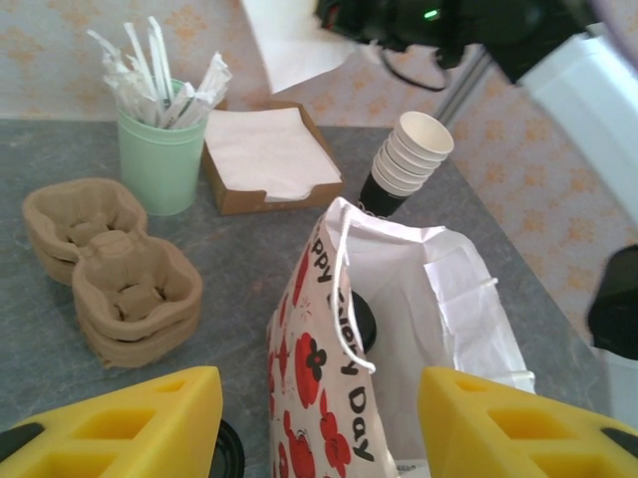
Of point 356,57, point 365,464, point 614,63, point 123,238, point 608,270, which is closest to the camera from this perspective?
point 365,464

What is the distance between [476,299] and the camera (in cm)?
32.7

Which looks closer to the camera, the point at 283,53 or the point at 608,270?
the point at 608,270

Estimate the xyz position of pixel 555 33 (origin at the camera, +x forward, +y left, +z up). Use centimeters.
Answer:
(26.7, -16.6, 14.2)

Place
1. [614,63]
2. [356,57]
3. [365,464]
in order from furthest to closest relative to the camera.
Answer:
[356,57]
[614,63]
[365,464]

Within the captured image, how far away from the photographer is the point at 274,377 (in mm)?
401

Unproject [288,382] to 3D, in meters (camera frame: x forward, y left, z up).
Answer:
(0.340, 0.022, -0.124)

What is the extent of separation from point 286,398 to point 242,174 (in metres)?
0.35

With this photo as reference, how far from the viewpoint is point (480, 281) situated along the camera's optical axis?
0.33 metres

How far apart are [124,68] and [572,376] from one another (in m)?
0.78

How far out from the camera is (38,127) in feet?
1.91

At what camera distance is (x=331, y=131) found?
2.711 ft

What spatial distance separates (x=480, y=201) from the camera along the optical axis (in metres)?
0.86

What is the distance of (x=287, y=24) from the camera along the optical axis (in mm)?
424

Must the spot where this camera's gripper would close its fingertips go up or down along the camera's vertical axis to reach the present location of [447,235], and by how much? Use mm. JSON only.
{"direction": "up", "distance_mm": 39}

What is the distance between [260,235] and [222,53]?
1.026 ft

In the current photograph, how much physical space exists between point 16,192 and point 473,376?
1.987ft

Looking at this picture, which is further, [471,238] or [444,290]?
[471,238]

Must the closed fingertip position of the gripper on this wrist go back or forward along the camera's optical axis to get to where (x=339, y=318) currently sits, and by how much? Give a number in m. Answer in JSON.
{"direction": "forward", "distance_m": 0.171}

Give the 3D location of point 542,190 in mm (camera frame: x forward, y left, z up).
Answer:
(796, -468, 101)

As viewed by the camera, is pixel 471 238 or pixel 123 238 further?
pixel 471 238

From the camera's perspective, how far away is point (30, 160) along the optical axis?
1.780 ft

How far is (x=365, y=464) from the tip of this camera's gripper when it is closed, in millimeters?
161

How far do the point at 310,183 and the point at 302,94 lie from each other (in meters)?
0.24

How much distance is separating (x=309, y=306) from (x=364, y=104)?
66.6cm

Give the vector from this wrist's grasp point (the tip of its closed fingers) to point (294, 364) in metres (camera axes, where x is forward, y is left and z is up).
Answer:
(0.233, 0.018, -0.070)

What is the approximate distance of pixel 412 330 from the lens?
387mm
